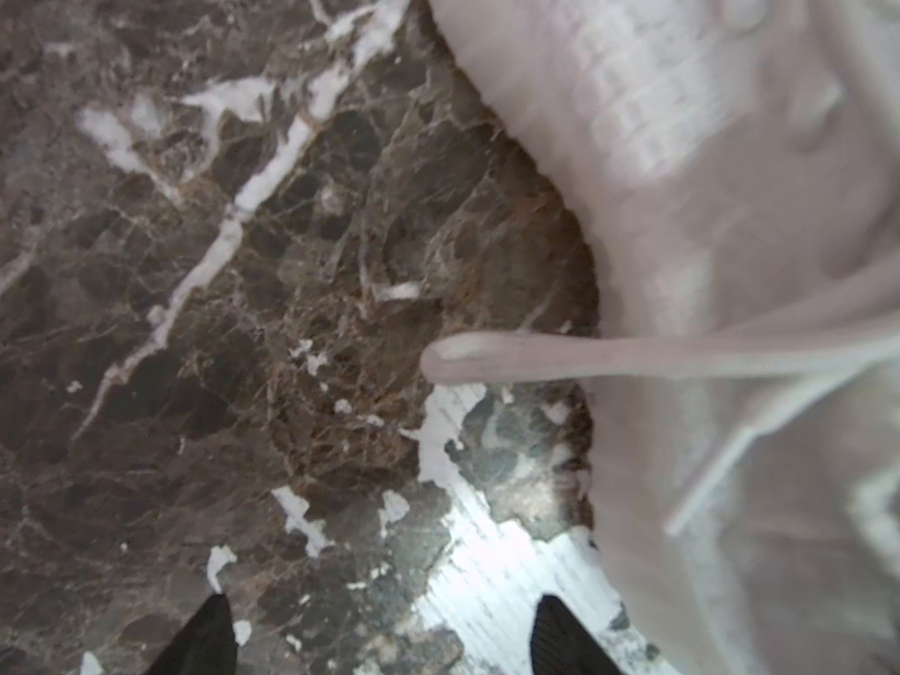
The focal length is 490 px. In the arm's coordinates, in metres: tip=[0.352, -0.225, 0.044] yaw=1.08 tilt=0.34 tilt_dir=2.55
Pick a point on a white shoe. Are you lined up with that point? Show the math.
White shoe: pixel (776, 82)
Going straight down, the gripper lands at: (370, 532)
Gap right in the picture ≈ 0.062 m
Gap up in the picture ≈ 0.090 m
Picture right, in the arm's axes = (cos(yaw), sin(yaw)) = (cos(1.08), sin(1.08)) = (0.471, 0.882)
Picture up, in the arm's axes = (-sin(yaw), cos(yaw)) = (-0.882, 0.471)
Move = gap right · picture right + gap up · picture up = 0.062 · (0.471, 0.882) + 0.090 · (-0.882, 0.471) = (-0.050, 0.097) m
Goal = tip + move = (0.352, -0.225) + (-0.050, 0.097) = (0.302, -0.128) m
Length of the move = √((-0.050)² + 0.097²) = 0.109 m
Lined up (within 0.02 m)? 0.109 ≥ 0.02, so no
